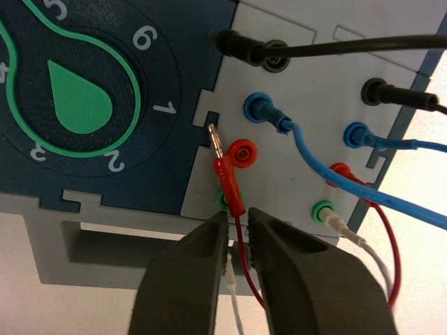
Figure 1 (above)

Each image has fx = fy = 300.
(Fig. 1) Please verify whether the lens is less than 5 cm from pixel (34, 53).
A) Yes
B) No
B
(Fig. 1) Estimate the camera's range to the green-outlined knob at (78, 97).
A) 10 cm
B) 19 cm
A
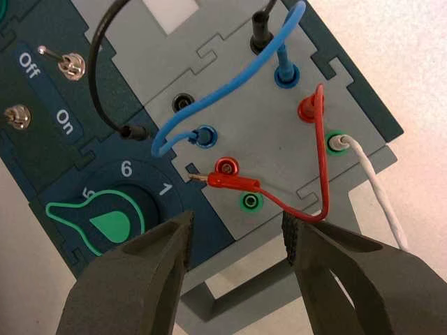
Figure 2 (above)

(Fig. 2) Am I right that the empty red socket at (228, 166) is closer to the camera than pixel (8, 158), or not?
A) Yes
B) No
A
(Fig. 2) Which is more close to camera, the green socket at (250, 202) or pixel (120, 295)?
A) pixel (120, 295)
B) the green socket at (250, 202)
A
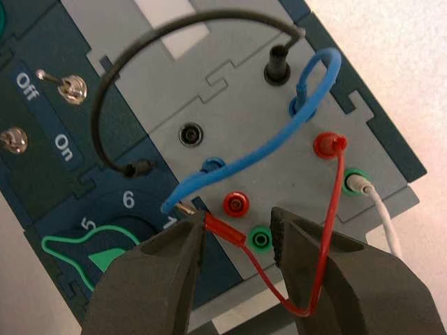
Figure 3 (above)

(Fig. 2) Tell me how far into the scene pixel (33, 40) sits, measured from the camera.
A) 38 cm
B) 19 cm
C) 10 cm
B
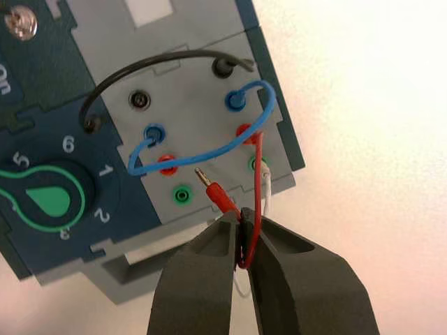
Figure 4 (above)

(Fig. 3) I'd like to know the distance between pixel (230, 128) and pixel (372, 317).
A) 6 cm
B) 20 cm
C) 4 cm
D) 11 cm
D
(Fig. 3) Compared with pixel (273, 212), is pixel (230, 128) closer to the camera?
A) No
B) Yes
A
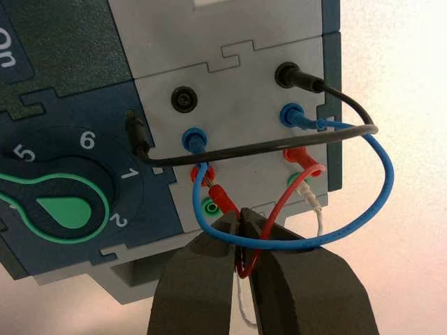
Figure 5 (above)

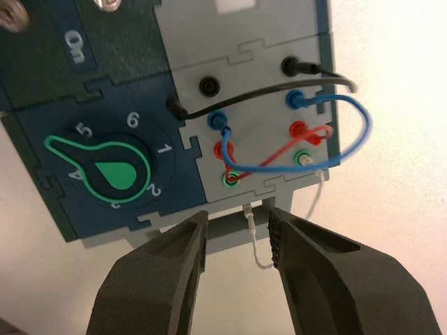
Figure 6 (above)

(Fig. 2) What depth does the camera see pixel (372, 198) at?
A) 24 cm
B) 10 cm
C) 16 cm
A
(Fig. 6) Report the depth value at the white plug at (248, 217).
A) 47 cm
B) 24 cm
B
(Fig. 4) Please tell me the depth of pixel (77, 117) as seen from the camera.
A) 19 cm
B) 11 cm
A
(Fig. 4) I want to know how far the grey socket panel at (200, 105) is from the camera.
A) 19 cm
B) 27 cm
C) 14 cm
A
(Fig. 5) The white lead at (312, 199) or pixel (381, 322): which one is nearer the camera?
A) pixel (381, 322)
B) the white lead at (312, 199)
B
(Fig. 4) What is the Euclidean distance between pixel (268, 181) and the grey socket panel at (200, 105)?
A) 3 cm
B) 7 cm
B
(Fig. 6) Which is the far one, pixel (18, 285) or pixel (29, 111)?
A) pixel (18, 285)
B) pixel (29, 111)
A
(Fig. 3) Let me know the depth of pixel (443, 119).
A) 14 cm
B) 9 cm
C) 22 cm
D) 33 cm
C
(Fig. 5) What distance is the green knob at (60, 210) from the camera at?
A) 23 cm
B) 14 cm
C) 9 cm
B
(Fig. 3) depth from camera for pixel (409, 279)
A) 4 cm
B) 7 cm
B
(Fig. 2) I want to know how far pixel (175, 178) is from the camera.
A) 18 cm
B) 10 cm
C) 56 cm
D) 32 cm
A
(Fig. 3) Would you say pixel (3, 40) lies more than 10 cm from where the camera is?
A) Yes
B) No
A
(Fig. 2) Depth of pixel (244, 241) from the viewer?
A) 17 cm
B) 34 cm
A
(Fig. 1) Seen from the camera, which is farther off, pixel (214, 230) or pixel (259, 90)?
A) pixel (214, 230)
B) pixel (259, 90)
B
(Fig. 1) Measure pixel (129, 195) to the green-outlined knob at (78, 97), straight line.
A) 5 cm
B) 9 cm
A
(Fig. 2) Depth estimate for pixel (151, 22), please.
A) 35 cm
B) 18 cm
B
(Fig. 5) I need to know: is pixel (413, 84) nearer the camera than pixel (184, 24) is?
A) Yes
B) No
B
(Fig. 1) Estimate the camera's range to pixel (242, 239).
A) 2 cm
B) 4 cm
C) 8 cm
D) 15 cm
D
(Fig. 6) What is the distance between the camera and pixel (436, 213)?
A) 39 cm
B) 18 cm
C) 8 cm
A
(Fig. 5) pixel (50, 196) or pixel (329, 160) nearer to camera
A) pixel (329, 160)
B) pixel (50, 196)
B
